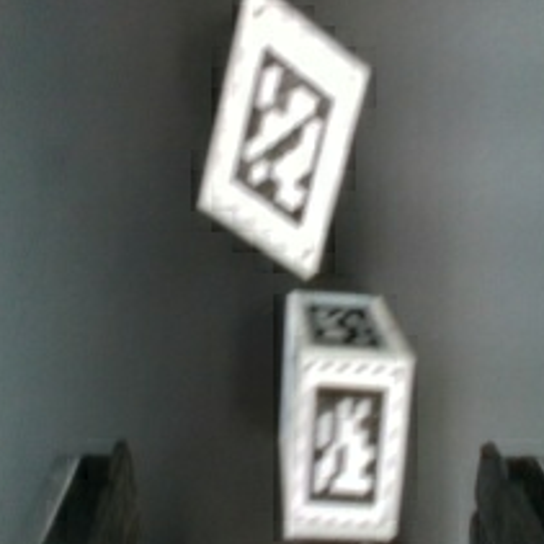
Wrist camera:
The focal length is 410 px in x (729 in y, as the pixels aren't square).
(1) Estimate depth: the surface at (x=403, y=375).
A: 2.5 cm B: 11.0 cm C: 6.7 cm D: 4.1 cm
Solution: B
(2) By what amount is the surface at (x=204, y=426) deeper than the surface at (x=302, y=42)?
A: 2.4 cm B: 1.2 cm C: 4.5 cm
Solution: C
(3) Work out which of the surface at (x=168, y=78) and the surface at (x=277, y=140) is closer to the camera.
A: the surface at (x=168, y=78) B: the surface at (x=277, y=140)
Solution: B
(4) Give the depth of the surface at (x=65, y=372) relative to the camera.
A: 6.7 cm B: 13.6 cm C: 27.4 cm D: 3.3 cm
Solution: B
